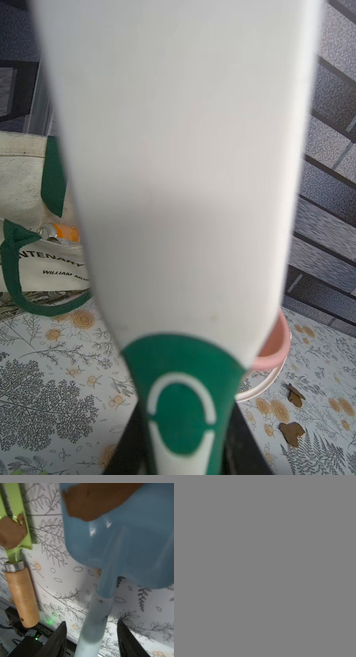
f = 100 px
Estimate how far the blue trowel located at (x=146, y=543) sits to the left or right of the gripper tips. Right 3.2 centimetres
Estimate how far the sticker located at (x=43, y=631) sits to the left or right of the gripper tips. Left 8.4 centimetres
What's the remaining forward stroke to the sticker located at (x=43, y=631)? 4.4 centimetres
